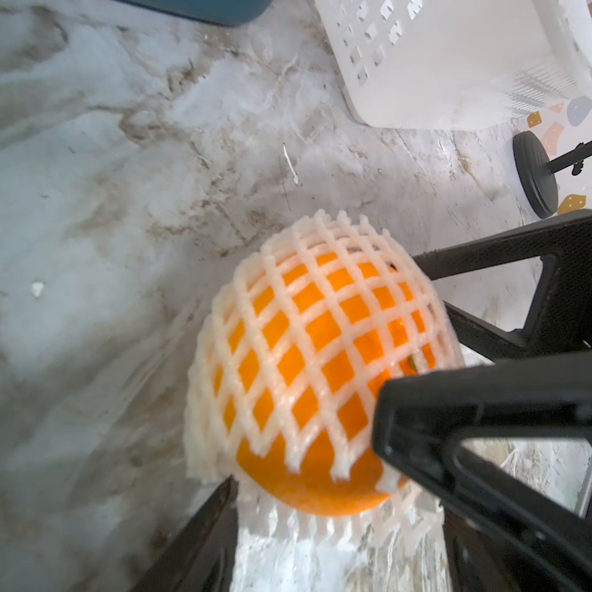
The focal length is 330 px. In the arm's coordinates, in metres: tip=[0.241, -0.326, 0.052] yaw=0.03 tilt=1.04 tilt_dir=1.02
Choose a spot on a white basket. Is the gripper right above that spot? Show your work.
White basket: pixel (442, 64)
Spot straight below the gripper: (340, 495)
Offset right in the picture: about 0.034 m
Offset up in the picture: about 0.162 m
Picture right, in the arm's axes = (cos(yaw), sin(yaw)) = (cos(0.03), sin(0.03)) = (1.000, 0.030)
Picture up, in the arm's axes = (-sin(yaw), cos(yaw)) = (-0.030, 1.000)
Move = offset right * picture right + offset up * picture up = 0.034 * (1.000, 0.030) + 0.162 * (-0.030, 1.000) = (0.029, 0.163) m
Target = tip + move = (0.241, -0.326) + (0.029, 0.163) = (0.270, -0.163) m
Distance to move = sqrt(0.029^2 + 0.163^2) = 0.166 m
Lined up (within 0.02 m)? 0.166 >= 0.02, so no
